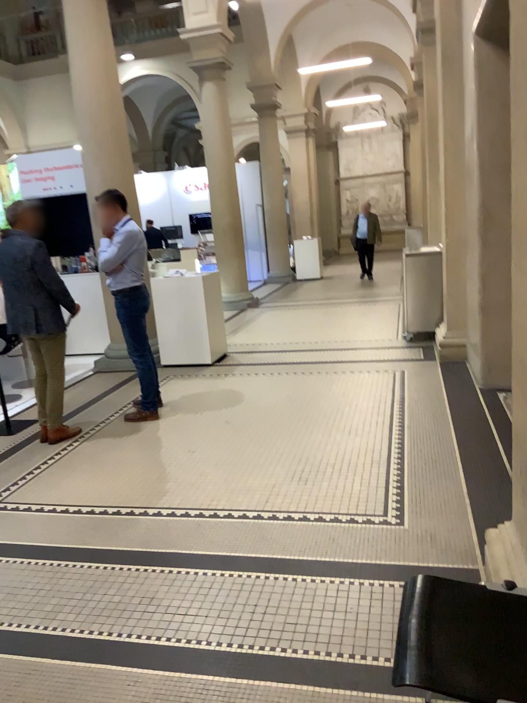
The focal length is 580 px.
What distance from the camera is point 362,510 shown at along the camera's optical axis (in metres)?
2.97

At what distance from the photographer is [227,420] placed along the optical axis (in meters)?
4.54

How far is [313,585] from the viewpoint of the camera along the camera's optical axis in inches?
94.9

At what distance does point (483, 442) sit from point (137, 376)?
2.67m

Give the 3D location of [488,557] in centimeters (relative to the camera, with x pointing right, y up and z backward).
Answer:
(85, -79, -220)

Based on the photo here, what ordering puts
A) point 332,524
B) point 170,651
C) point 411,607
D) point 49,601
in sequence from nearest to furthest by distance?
point 411,607 < point 170,651 < point 49,601 < point 332,524

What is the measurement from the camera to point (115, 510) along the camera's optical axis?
3.20 meters

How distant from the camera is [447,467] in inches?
134

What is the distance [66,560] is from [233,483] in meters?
1.03

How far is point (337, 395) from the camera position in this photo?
483cm

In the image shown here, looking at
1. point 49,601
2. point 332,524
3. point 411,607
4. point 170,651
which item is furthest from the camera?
point 332,524

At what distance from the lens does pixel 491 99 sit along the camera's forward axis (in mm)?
4559

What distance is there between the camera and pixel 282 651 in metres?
2.06

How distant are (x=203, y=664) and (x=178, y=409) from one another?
302 cm

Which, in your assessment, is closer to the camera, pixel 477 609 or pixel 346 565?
pixel 477 609

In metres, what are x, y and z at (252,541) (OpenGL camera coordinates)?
(-0.06, -0.91, -2.78)

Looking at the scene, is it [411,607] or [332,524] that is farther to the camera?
[332,524]

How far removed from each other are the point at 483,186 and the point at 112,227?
2.96 m

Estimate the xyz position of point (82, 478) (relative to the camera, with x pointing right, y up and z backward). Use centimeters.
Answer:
(-116, -81, -370)

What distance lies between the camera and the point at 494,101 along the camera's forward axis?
460cm

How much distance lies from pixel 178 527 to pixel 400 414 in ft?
6.60

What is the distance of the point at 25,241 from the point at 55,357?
0.84 m
